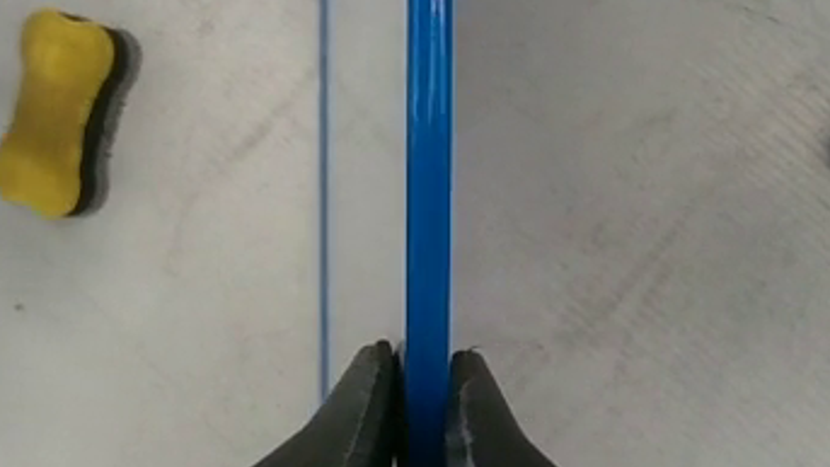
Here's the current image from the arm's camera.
- Work out how far the gripper fingertips are from the yellow eraser.
- 244 millimeters
